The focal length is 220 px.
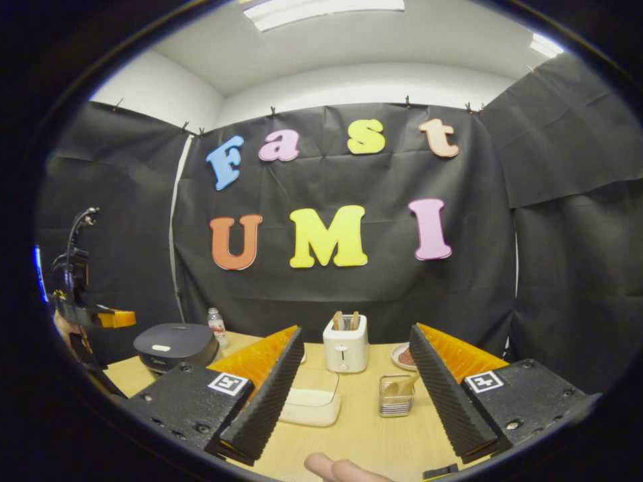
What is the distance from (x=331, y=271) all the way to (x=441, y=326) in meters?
0.572

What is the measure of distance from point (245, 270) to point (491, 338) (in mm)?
1288

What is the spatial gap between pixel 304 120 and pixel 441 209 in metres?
0.943

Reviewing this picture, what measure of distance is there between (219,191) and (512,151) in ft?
5.167

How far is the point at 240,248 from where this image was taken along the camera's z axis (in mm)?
1000

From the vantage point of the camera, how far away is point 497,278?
732 mm

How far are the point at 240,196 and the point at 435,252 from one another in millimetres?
974

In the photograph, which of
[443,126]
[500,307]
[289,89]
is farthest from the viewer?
[289,89]

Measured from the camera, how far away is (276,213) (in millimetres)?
1014

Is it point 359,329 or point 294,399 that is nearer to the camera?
point 294,399

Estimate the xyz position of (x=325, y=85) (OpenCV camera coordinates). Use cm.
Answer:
(-2.5, -128.7, 117.5)

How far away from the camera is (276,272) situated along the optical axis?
38.05 inches

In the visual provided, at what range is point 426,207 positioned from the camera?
0.864 meters

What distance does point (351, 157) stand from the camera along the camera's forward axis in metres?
1.005

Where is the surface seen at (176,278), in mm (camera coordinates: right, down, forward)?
(-758, 209, 907)

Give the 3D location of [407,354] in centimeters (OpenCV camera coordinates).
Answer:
(28.6, 45.2, 60.9)

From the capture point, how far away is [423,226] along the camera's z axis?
2.798 ft

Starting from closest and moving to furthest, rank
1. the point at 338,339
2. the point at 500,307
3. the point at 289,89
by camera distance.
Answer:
1. the point at 338,339
2. the point at 500,307
3. the point at 289,89

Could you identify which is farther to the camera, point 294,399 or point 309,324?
point 309,324

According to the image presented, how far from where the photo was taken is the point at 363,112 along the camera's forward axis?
1040 mm

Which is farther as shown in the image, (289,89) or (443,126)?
(289,89)

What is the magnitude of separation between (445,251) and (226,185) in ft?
3.730

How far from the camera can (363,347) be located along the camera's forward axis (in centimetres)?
56.7
